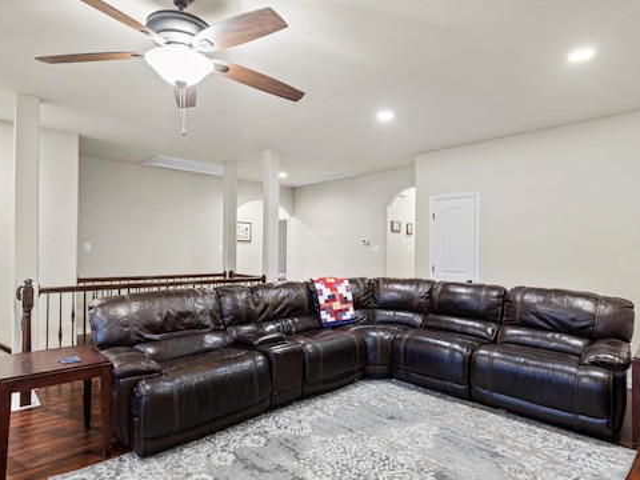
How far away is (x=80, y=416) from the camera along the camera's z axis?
3.13m

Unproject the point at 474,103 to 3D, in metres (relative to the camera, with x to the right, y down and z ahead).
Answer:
(1.47, -1.30, 3.71)

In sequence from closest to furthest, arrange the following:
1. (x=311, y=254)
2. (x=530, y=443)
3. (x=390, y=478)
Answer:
(x=390, y=478)
(x=530, y=443)
(x=311, y=254)

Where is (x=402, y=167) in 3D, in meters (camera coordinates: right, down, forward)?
(1.44, -1.27, 6.85)

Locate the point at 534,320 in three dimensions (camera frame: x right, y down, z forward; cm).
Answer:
(195, 73, 352)

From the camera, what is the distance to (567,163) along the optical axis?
14.1 ft

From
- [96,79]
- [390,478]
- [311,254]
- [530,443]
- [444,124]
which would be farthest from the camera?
[311,254]

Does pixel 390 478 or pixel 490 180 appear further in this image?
pixel 490 180

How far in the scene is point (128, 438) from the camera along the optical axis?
2564 mm

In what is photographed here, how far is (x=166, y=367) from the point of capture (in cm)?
284

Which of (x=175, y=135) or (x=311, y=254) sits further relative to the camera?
(x=311, y=254)

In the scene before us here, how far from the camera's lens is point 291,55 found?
282 cm

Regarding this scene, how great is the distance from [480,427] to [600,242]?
2.52 meters

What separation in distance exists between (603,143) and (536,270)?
1.53 m

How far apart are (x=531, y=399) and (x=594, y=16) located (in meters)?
2.64

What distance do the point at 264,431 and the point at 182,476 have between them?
683mm

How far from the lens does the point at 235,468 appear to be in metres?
2.38

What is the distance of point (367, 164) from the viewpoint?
6671 millimetres

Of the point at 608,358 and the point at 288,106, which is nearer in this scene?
the point at 608,358

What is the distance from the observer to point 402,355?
3.85 metres

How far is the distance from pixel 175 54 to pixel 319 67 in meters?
1.22

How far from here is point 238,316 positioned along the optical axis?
369cm

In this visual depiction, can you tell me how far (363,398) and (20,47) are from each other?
3.77 m
